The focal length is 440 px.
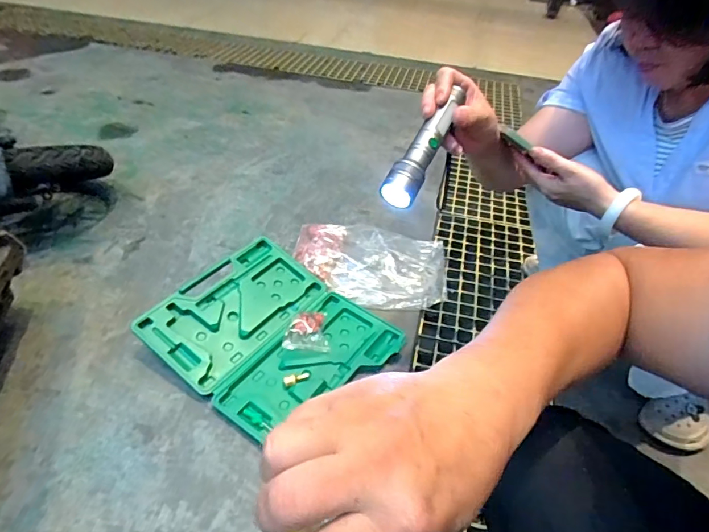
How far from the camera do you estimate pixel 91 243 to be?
1.107 m

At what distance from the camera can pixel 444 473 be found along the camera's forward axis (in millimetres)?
190

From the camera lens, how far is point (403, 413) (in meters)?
0.207

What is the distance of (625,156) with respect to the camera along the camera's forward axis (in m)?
0.683

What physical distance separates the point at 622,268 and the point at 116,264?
1.038 meters

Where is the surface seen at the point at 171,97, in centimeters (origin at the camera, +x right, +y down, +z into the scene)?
(-70.0, -65.2, 174.1)

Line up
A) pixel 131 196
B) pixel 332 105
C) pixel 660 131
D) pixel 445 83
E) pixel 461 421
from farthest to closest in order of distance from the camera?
pixel 332 105, pixel 131 196, pixel 660 131, pixel 445 83, pixel 461 421

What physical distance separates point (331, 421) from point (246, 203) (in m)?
1.115

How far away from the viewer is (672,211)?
526mm

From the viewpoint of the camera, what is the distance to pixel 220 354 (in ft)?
2.780

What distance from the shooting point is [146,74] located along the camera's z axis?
72.55 inches

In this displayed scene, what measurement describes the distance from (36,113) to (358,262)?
137.6 cm

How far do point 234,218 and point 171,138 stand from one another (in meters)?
0.484

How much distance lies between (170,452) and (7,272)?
0.422m

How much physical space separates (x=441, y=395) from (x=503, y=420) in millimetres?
35

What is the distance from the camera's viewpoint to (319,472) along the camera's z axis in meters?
0.190

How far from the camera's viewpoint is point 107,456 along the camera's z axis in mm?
726

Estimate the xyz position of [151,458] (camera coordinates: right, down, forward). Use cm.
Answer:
(-31.7, 30.2, 72.4)

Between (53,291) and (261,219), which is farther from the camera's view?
(261,219)

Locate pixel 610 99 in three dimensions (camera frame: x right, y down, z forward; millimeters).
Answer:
(412, -267, 676)

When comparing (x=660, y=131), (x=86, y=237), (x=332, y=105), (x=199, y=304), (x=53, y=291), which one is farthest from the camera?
(x=332, y=105)

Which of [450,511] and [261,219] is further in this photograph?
[261,219]

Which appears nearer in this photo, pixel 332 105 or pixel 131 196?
pixel 131 196
